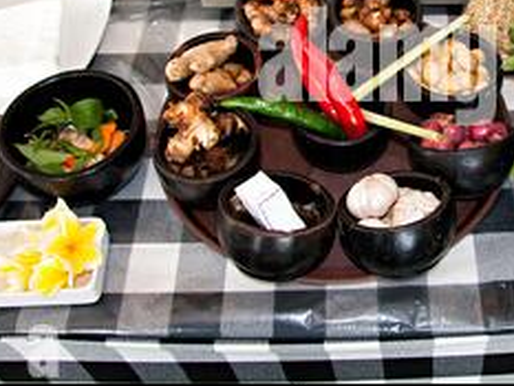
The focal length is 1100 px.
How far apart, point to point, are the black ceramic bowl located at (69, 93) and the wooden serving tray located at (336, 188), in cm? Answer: 29.4 centimeters
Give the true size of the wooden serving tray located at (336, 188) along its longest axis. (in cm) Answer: 33.2 centimeters
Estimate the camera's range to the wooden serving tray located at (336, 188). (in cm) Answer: 109.1 centimeters
